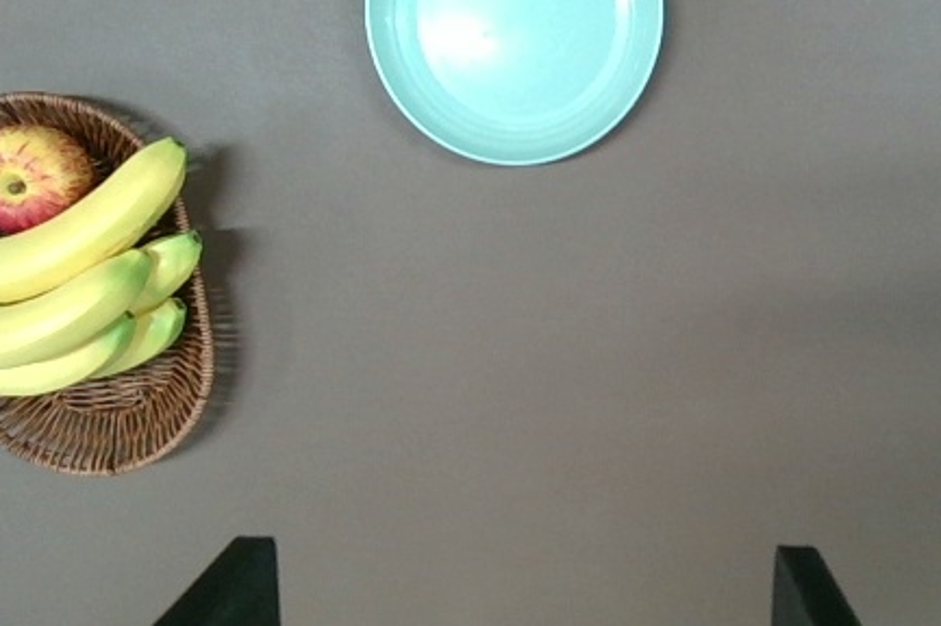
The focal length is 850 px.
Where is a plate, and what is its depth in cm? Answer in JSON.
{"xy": [516, 9], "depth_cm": 57.7}
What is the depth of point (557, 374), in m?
0.637
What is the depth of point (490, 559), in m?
0.670
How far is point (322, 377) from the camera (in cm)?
64.1
